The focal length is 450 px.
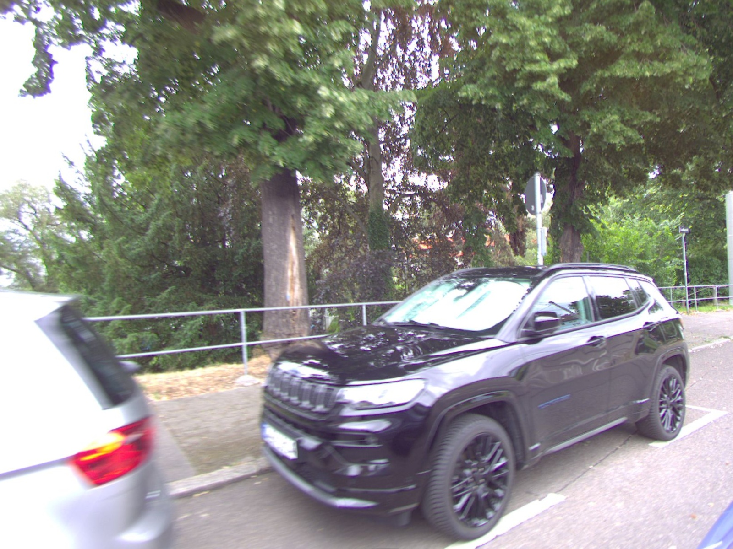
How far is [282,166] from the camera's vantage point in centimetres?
634

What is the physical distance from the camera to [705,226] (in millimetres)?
21754

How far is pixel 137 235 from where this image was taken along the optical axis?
50.7ft

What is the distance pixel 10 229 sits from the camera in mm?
33044

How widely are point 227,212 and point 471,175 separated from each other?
7407 mm

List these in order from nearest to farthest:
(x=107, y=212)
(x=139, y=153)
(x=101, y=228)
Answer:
(x=139, y=153) → (x=107, y=212) → (x=101, y=228)

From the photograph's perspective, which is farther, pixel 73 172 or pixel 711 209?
pixel 711 209

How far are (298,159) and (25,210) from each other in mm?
35316

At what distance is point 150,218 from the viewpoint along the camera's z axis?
54.0 feet

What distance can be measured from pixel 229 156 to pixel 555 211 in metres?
8.51

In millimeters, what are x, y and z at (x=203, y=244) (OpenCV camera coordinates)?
(-5989, -1050, 17113)

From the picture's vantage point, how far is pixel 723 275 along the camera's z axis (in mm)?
21614

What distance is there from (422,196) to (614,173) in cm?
577

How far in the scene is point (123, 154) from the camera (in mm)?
10918

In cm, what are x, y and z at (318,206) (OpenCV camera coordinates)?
(-174, -243, 1686)

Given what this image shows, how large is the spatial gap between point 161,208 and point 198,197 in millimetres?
1879

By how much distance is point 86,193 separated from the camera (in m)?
17.3

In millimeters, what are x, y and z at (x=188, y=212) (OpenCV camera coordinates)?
(-5713, -1931, 14942)

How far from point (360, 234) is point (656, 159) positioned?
9515 millimetres

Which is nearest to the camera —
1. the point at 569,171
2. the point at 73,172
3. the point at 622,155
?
the point at 622,155

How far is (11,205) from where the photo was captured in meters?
32.2

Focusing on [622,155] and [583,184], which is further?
[583,184]

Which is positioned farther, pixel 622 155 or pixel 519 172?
pixel 519 172
